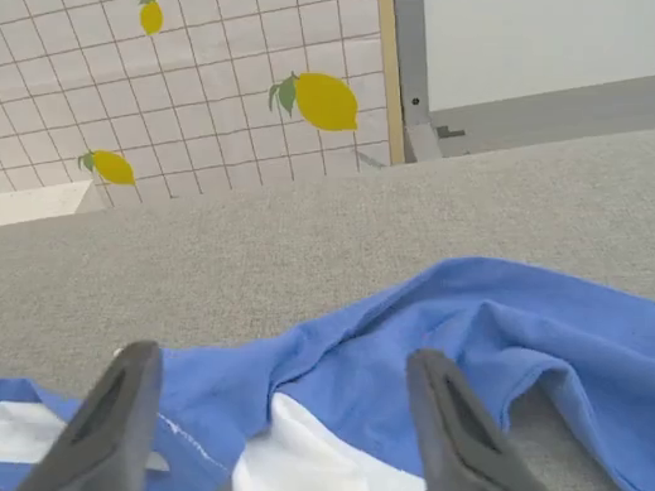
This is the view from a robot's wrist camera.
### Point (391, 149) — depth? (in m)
0.916 m.

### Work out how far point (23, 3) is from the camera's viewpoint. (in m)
0.784 m.

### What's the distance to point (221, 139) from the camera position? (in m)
0.904 m.

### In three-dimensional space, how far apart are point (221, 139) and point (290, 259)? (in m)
0.613 m.

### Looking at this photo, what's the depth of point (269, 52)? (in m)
0.834 m.

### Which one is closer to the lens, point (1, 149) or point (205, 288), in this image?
Point (205, 288).

